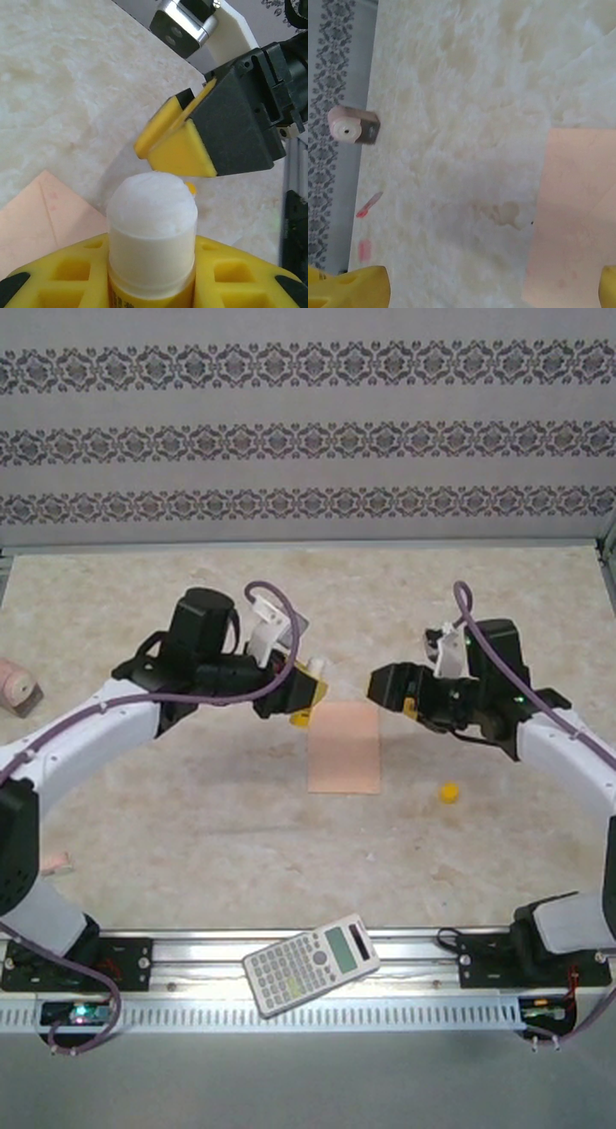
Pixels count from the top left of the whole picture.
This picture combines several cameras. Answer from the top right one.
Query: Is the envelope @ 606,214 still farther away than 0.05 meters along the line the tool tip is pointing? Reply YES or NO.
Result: YES
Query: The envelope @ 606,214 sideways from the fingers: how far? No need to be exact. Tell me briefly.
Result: Measured left/right from the fingertips, the envelope @ 606,214 sits 0.08 meters to the right.
